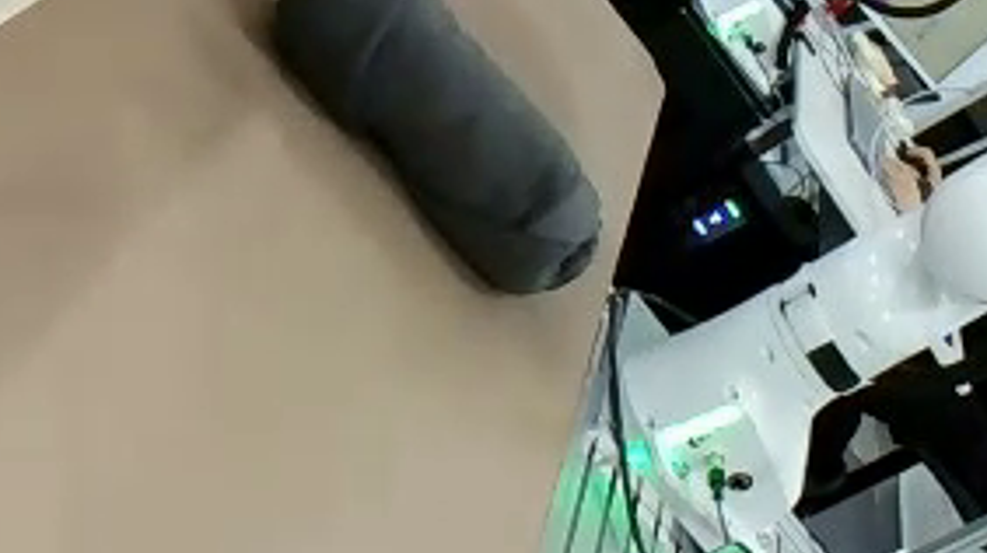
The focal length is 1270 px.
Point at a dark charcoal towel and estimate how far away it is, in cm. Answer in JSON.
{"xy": [376, 50], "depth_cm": 58.5}
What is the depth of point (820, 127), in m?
2.274
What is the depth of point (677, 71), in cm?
207.0
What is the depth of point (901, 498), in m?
2.863
